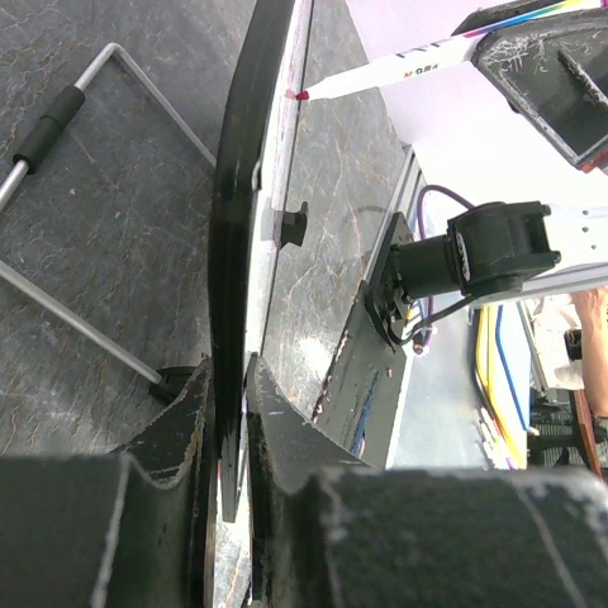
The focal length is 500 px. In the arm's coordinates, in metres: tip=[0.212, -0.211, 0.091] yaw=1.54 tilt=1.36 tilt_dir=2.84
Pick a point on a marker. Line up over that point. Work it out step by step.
Marker: pixel (447, 53)
Where the gripper would land: (66, 403)
Gap right in the picture ≈ 0.055 m
Gap up in the picture ≈ 0.127 m
Picture right, in the arm's axes = (cos(yaw), sin(yaw)) = (cos(1.54), sin(1.54)) = (0.031, 1.000)
Picture up, in the arm's axes = (-sin(yaw), cos(yaw)) = (-1.000, 0.031)
Move = gap right × picture right + gap up × picture up = 0.055 × (0.031, 1.000) + 0.127 × (-1.000, 0.031) = (-0.125, 0.059) m
Goal = tip + move = (0.212, -0.211) + (-0.125, 0.059) = (0.087, -0.152) m
Distance to move = √((-0.125)² + 0.059²) = 0.138 m
Already lined up (within 0.02 m)? 0.138 ≥ 0.02, so no
